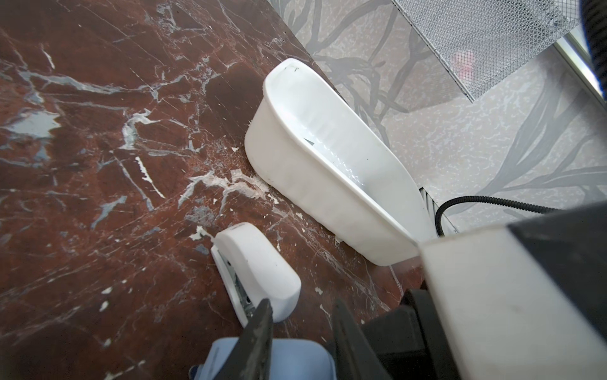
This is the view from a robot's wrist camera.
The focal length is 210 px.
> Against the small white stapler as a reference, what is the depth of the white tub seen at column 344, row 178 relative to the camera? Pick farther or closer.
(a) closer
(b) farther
b
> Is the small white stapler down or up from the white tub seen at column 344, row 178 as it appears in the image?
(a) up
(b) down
b
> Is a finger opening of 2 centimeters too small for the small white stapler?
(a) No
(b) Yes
b
